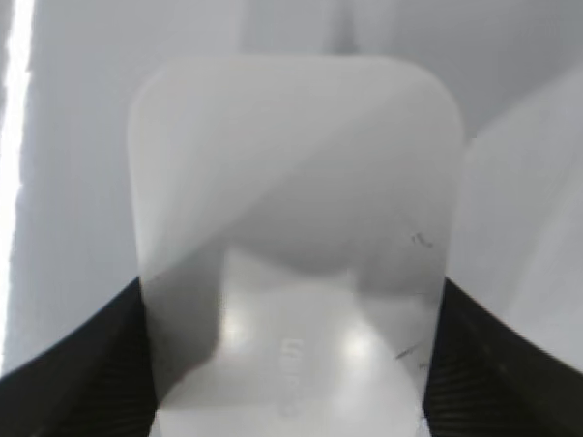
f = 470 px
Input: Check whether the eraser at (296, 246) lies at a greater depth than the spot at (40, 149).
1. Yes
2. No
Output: 2.
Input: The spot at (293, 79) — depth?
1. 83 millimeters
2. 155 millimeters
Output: 1.
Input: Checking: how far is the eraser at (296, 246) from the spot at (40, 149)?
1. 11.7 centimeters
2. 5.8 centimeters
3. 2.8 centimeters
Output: 1.
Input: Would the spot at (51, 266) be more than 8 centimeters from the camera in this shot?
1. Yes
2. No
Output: 1.
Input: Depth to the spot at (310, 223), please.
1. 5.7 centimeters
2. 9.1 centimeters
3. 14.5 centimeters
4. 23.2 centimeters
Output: 2.
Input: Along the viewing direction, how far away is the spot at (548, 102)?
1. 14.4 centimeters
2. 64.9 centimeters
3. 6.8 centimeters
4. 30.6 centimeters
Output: 1.
